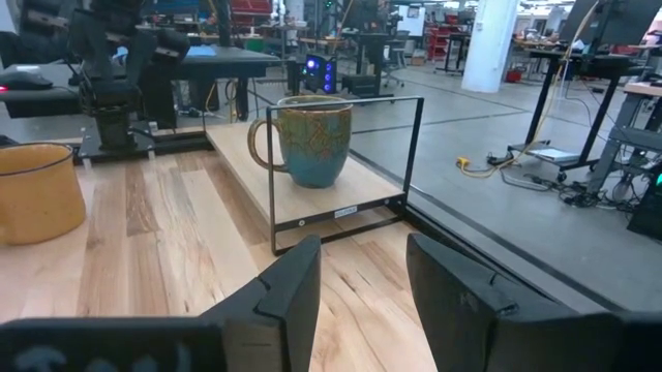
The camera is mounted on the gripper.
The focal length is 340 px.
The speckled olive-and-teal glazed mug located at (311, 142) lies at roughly 0.43 m from the camera.
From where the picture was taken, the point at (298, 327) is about 0.07 m away.
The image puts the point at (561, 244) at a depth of 2.04 m.
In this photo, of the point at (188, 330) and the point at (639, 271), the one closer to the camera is the point at (188, 330).
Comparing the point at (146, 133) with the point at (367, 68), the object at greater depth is the point at (367, 68).
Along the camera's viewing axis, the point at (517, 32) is 5.40 m out.
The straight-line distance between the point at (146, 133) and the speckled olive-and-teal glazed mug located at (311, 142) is 0.45 m.
